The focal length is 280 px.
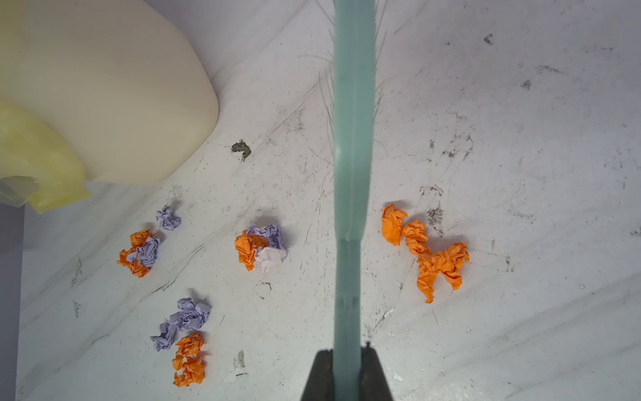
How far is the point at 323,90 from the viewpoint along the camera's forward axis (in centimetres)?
33.6

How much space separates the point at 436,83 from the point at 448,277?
18.1 centimetres

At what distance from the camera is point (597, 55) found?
0.738 feet

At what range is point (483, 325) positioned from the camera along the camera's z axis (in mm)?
245

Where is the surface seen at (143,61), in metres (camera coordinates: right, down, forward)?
(-0.179, -0.133, 0.305)

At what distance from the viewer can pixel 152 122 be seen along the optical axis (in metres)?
0.331

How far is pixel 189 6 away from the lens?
1.456ft

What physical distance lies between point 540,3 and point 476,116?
10.9 cm

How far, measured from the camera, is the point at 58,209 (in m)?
0.550

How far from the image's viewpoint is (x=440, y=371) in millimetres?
258

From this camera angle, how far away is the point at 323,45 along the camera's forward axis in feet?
1.120

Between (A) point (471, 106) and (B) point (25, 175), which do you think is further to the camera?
(B) point (25, 175)

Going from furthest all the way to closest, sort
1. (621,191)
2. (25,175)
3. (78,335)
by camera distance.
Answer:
(78,335) → (25,175) → (621,191)

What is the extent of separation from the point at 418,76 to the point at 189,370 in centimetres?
42.3

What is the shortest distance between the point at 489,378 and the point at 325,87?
32.4 cm

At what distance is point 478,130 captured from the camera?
0.856ft

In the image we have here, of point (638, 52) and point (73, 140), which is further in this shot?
point (73, 140)

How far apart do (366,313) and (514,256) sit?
150mm

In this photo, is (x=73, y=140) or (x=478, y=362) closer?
(x=478, y=362)

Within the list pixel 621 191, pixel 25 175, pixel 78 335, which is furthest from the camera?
pixel 78 335

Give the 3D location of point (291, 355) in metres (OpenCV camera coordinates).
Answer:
(-0.032, 0.165, 0.325)

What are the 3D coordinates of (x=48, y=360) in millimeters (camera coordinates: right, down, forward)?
(-463, 258, 524)

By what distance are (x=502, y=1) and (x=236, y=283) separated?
40.9 centimetres
